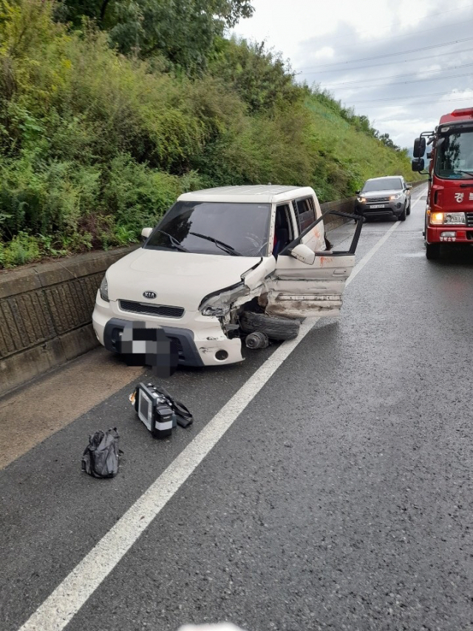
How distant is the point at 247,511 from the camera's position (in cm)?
312

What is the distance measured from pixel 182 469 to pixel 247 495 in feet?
1.75

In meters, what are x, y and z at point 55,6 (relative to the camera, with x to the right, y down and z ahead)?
(-4.49, -7.64, 13.17)

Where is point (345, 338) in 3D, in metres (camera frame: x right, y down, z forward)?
(1.31, 0.28, 6.40)

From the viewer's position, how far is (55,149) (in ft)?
28.5

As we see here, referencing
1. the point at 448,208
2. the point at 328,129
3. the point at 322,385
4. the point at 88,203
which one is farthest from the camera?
the point at 328,129

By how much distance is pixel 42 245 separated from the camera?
6766 millimetres

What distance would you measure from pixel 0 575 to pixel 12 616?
308mm

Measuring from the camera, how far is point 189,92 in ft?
44.2

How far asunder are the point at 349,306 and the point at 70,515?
5.63m

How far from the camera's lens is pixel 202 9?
1645 cm

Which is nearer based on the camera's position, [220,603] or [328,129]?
[220,603]

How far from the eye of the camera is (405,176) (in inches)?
2495

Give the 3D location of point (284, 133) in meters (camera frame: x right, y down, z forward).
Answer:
(1.69, -6.35, 18.59)

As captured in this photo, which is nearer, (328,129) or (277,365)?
(277,365)

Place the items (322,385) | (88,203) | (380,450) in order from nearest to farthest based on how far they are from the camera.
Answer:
1. (380,450)
2. (322,385)
3. (88,203)

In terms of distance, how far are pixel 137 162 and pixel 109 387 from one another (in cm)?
758

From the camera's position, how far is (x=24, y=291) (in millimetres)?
5457

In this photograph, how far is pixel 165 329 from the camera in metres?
5.18

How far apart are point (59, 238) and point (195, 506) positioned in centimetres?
488

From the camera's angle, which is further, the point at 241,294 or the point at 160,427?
the point at 241,294

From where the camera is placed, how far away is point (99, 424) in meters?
4.29

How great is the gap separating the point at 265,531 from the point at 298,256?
146 inches
